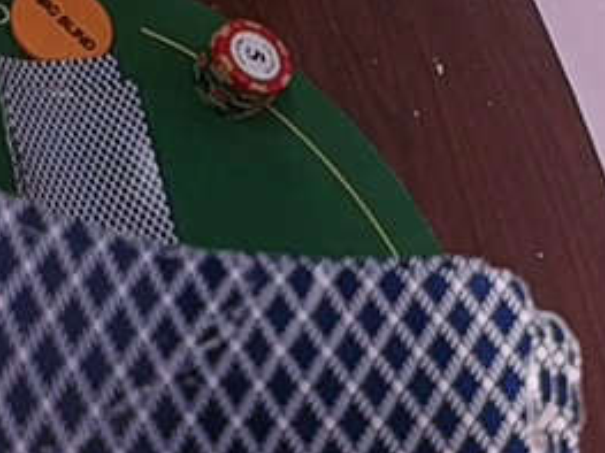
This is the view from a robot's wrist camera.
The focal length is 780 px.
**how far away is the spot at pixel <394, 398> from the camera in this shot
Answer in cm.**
Approximately 6.5 centimeters.

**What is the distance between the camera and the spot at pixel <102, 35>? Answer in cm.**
Looks like 34.1 centimeters.

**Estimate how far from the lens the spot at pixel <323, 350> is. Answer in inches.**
Around 2.5 inches.

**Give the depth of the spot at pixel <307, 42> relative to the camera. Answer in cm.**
Roughly 43.3 centimeters from the viewpoint.

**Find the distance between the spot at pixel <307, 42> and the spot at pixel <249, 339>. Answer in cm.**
Somewhere around 38.8 centimeters.

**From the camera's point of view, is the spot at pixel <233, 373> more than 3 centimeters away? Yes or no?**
Yes.

